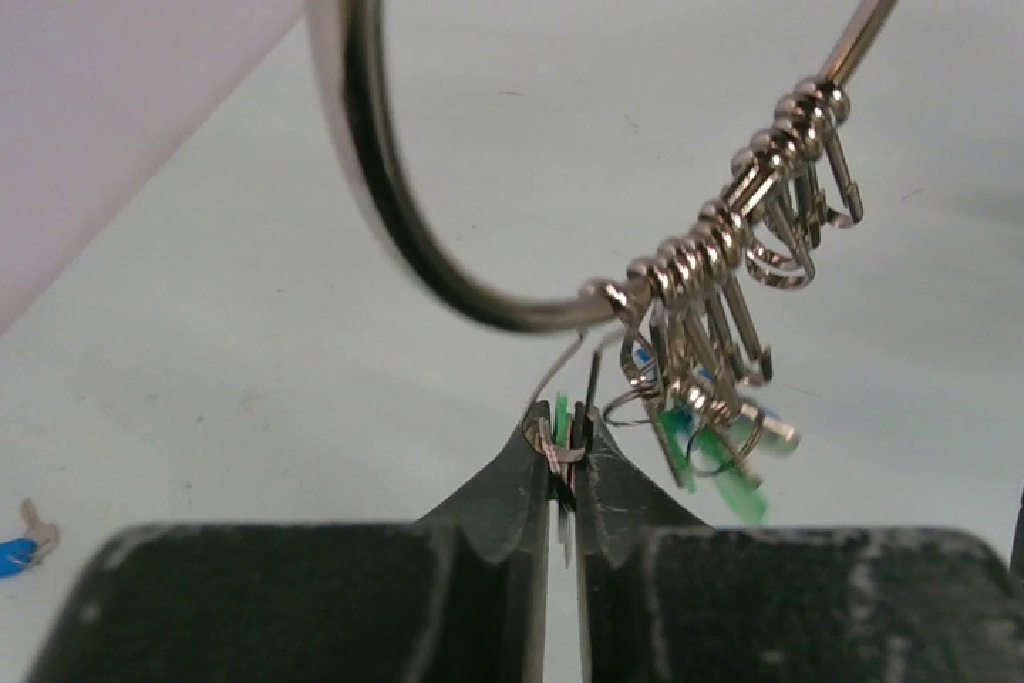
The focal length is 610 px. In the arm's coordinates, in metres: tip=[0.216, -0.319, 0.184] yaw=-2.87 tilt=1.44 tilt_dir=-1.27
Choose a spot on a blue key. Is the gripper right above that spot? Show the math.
Blue key: pixel (3, 558)
Going straight down, the gripper lands at: (655, 574)
Gap right in the picture ≈ -0.402 m
Gap up in the picture ≈ 0.029 m
Picture right, in the arm's axes = (cos(yaw), sin(yaw)) = (cos(-2.87), sin(-2.87)) = (-0.963, -0.268)
Picture up, in the arm's axes = (-sin(yaw), cos(yaw)) = (0.268, -0.963)
Move = gap right × picture right + gap up × picture up = -0.402 × (-0.963, -0.268) + 0.029 × (0.268, -0.963) = (0.395, 0.080) m
New position = tip + move = (0.216, -0.319) + (0.395, 0.080) = (0.611, -0.239) m
Length of the move = √(0.395² + 0.080²) = 0.403 m
Lined up (within 0.02 m)? 0.403 ≥ 0.02, so no
